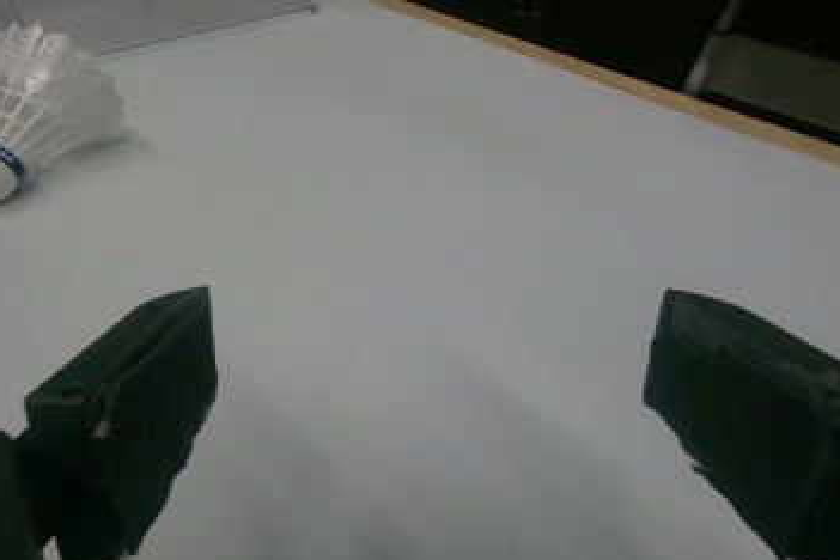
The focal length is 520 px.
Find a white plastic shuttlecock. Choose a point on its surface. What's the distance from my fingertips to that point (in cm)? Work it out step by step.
Where the fingertips would meet: pixel (418, 317), depth ≈ 11.2 cm
White plastic shuttlecock: pixel (51, 104), depth ≈ 23.7 cm
Forward = object depth - fingertip depth = 23.7 - 11.2 = 12.5 cm
Right of the fingertips ≈ -15.8 cm
Down from the fingertips ≈ -9.0 cm
Total distance = √(forward² + right² + down²) = √(12.5² + (-15.8)² + (-9.0)²) = 22.1 cm
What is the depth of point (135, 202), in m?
0.246
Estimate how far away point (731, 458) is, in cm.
7.5
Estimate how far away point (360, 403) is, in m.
0.179
